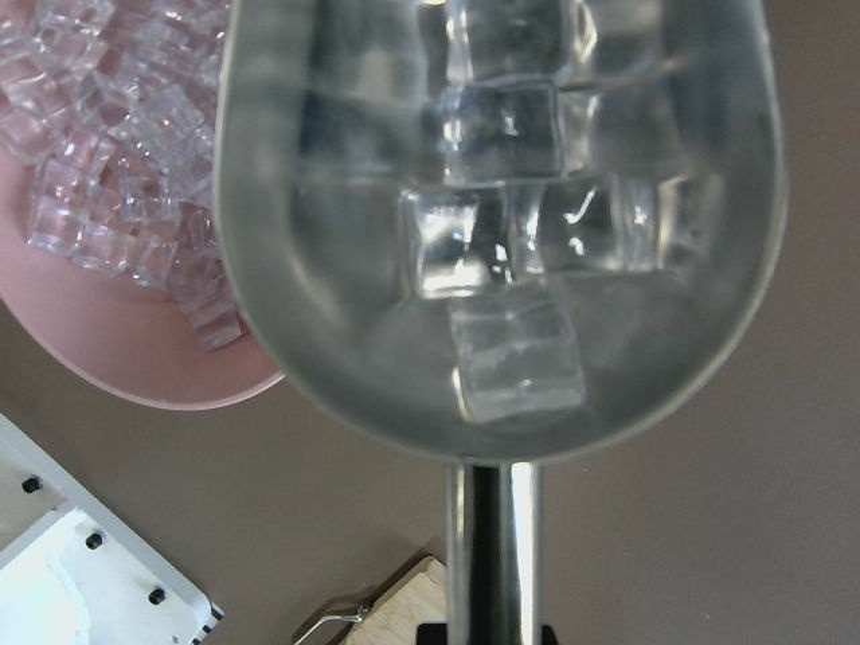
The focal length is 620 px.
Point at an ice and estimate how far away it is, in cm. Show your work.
Location: (515, 339)
Endpoints: (504, 288), (526, 413)
Size in the image = sqrt((526 - 504)^2 + (413 - 288)^2) = 127 px
True size: about 2.3 cm
Depth = focal length * true size / size in the image = 620 * 2.3 / 127 = 11.2 cm
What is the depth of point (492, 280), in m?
0.11
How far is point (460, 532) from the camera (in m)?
0.10
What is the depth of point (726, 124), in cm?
18.3
